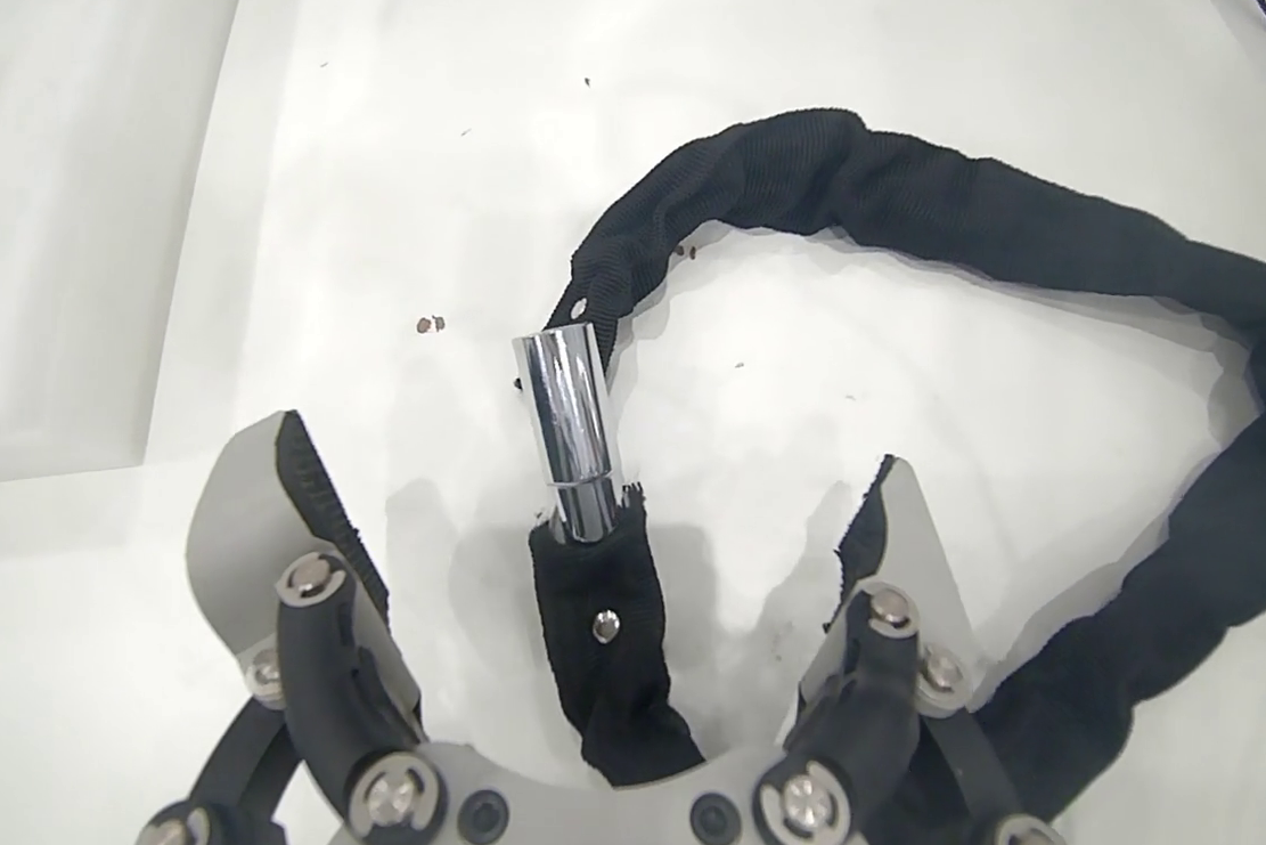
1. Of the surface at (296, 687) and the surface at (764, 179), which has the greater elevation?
The surface at (296, 687)
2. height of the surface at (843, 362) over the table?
Approx. 0.0 centimeters
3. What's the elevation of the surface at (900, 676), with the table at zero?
Approx. 6.3 centimeters
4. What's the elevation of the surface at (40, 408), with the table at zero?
Approx. 3.2 centimeters
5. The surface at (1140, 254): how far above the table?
Approx. 1.6 centimeters
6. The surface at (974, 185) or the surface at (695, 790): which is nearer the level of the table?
The surface at (974, 185)
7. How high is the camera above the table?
Approx. 15.0 centimeters
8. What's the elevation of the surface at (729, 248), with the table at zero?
Approx. 0.0 centimeters
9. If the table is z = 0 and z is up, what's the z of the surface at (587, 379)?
Approx. 3.8 centimeters
